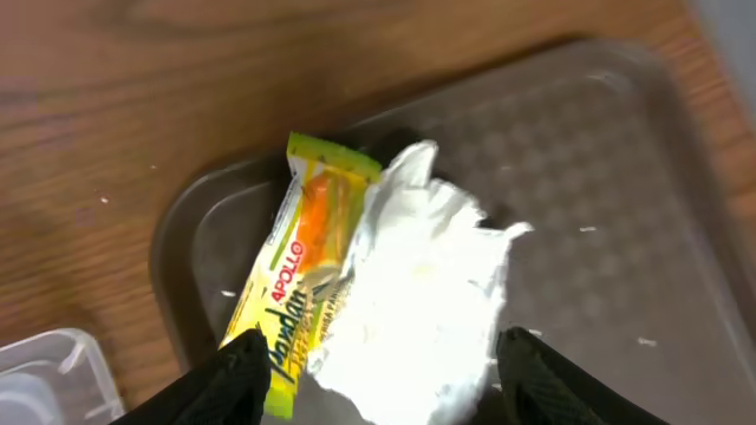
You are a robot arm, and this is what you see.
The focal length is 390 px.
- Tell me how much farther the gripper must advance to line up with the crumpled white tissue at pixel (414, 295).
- ~8.5 cm
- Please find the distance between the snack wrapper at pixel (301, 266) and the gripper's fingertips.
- ~10.6 cm
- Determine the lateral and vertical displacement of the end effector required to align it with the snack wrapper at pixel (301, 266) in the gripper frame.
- 3.9 cm to the left, 3.7 cm down
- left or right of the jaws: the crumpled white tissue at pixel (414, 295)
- right
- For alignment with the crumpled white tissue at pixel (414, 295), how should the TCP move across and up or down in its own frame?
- 1.7 cm to the right, 5.0 cm down
